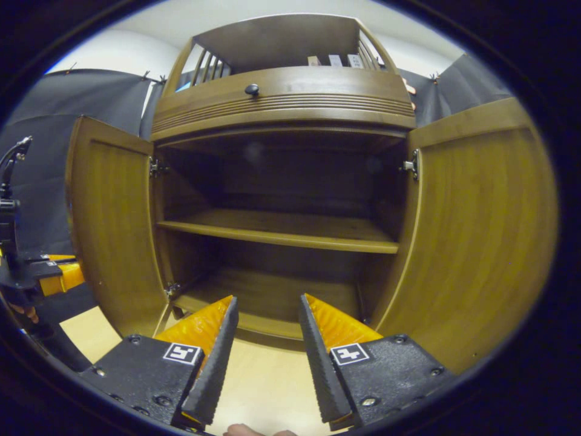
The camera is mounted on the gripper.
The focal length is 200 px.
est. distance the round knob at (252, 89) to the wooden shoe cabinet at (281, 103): 2.4 inches
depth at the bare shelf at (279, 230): 14.5 inches
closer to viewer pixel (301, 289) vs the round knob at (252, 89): the round knob at (252, 89)
